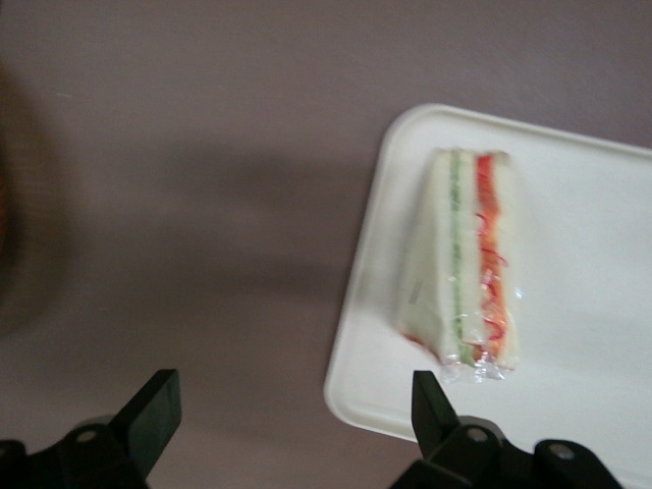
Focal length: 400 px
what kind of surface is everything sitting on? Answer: it's a plain, smooth greyish-brown surface.
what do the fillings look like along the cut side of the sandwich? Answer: a green stripe and a red-orange stripe
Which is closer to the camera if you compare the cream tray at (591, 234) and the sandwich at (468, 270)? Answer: The sandwich.
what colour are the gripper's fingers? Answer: black
